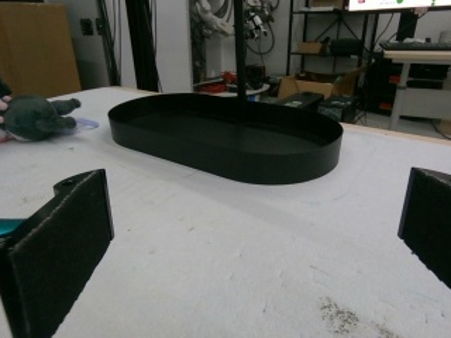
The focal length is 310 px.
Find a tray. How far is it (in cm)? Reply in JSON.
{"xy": [254, 142], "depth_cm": 35.9}
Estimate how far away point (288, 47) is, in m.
3.12
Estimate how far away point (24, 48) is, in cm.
169.6
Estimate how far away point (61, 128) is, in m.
0.38
